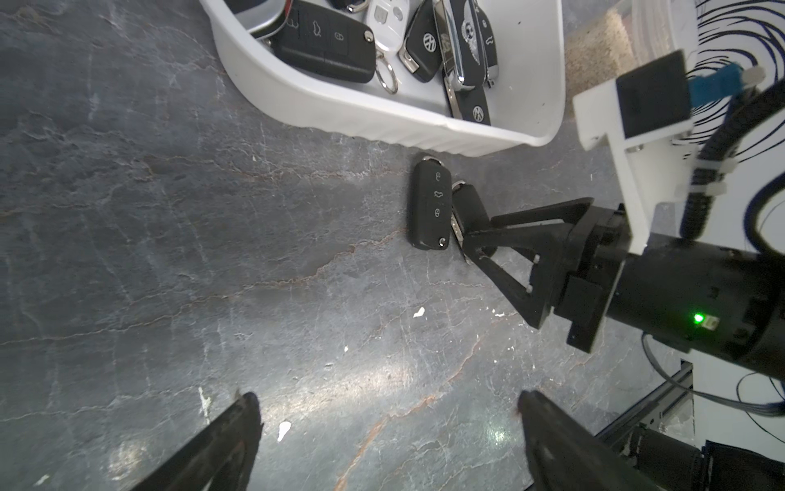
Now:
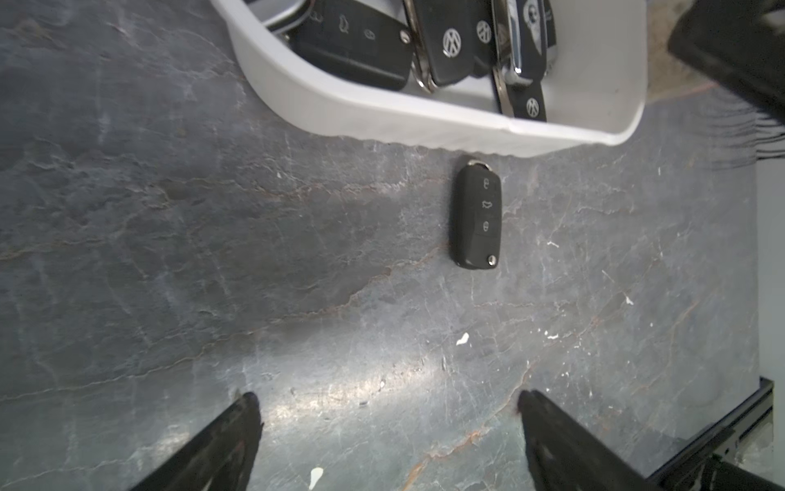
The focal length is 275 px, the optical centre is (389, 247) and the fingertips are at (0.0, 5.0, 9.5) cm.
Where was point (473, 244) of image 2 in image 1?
[426, 227]
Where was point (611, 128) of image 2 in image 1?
[537, 133]
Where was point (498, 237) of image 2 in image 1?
[448, 223]
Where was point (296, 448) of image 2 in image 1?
[265, 403]
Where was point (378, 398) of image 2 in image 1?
[342, 361]
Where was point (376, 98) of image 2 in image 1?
[340, 94]
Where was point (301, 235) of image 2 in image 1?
[274, 212]
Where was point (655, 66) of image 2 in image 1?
[572, 86]
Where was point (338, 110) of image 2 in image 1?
[307, 103]
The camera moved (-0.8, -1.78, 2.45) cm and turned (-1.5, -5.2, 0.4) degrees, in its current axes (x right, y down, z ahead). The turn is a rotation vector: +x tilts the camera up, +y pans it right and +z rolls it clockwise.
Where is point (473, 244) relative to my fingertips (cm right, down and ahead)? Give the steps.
In image 1: (426, 227)
Lens distortion: small
With the camera's turn undone = (426, 227) rotated by (1.5, 5.2, -0.4) degrees = (452, 219)
Disparity in y = 219 - 244 = -25 px
Pixels from centre = 219 - 247 = -28 px
Depth = (focal length · move down - pixels from centre · move ahead) / disparity = (275 · (-1.78) - (-28) · 2.45) / (-25) = (-489.5 - (-68.6)) / (-25) = -420.9 / (-25) = 16.8 cm
Right of the camera = (x - centre x) · depth / focal length = (473 - 389) · 16.8 / 275 = 5.1 cm
Down from the camera = (y - centre y) · depth / focal length = (244 - 247) · 16.8 / 275 = -0.2 cm
From the fingertips = (right, down, depth) - fingertips = (5.1, -0.2, 16.8) - (0.0, 5.0, 9.5) = (5.1, -5.2, 7.3) cm
Would closing now pinch that exact spot? no
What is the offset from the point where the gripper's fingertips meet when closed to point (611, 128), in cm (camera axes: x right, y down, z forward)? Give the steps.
In image 1: (537, 133)
Lens distortion: small
With the camera's turn undone = (537, 133) rotated by (1.5, 5.2, -0.4) degrees = (572, 117)
Disparity in x = 572 - 611 = -39 px
Pixels from centre = 572 - 389 = 183 px
Depth = (focal length · move right - pixels from centre · move ahead) / disparity = (275 · (-0.8) - 183 · 2.45) / (-39) = (-220 - 448.35) / (-39) = -668.35 / (-39) = 17.1 cm
Right of the camera ≈ 13.9 cm
Down from the camera ≈ -7.0 cm
From the fingertips = (right, down, depth) - fingertips = (13.9, -7.0, 17.1) - (0.0, 5.0, 9.5) = (13.9, -12.0, 7.6) cm
Would closing now pinch that exact spot? no
